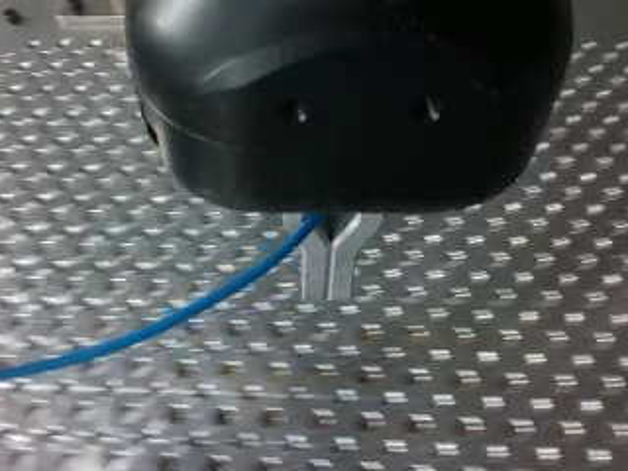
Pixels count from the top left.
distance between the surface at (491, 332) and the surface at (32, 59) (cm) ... 31.0
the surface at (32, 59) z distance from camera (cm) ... 36.5
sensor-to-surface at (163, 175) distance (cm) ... 31.6
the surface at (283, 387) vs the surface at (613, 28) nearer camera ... surface at (283, 387)
